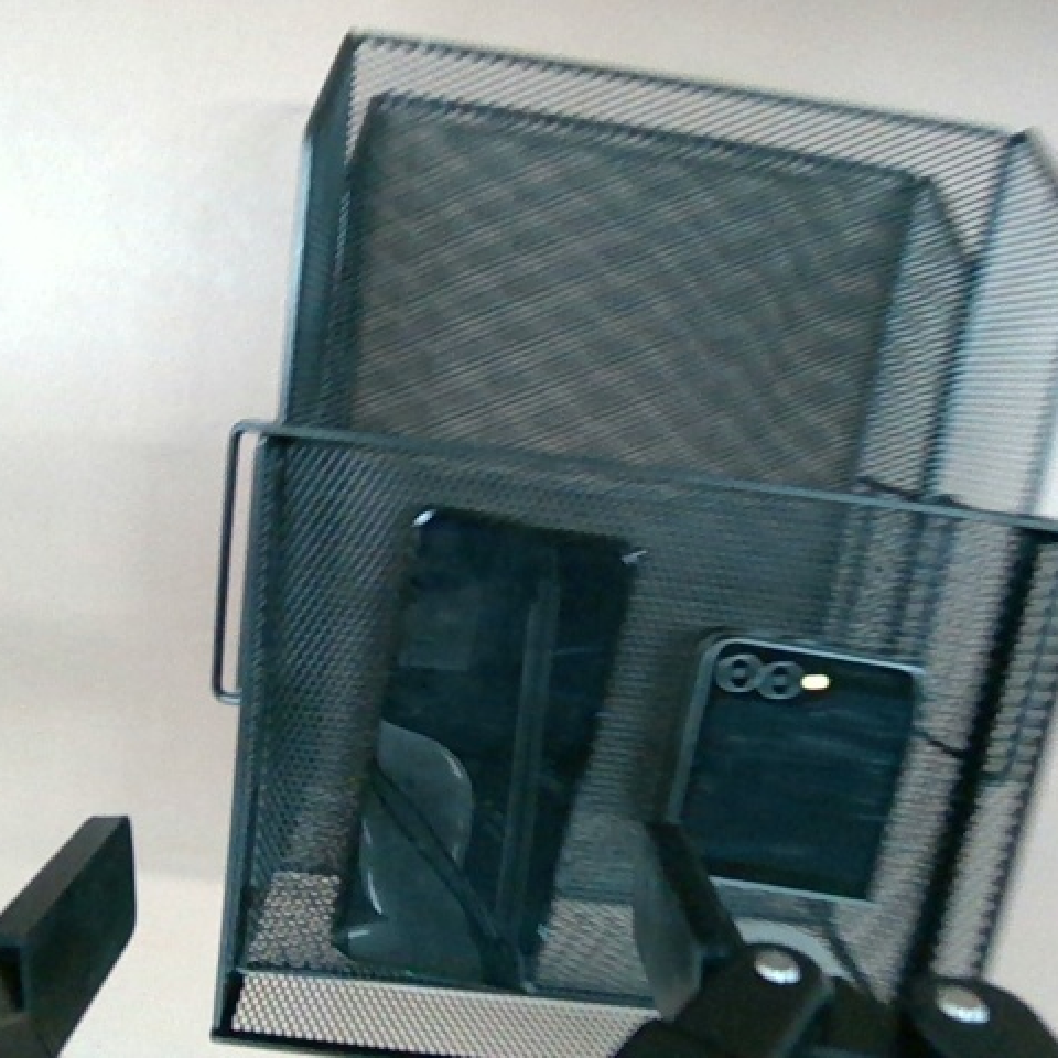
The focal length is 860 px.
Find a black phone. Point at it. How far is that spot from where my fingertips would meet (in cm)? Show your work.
Where the fingertips would meet: at (392, 843), depth ≈ 16.4 cm
Black phone: at (799, 732), depth ≈ 26.5 cm
Ahead = object depth - fingertip depth = 26.5 - 16.4 = 10.1 cm
Right of the fingertips ≈ 12.0 cm
Down from the fingertips ≈ 0.3 cm
Total distance = sqrt(ahead^2 + right^2 + down^2) = sqrt(10.1^2 + 12.0^2 + 0.3^2) = 15.7 cm
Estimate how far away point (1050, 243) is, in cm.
27.6
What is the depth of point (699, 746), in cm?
26.7
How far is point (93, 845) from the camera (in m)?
0.135
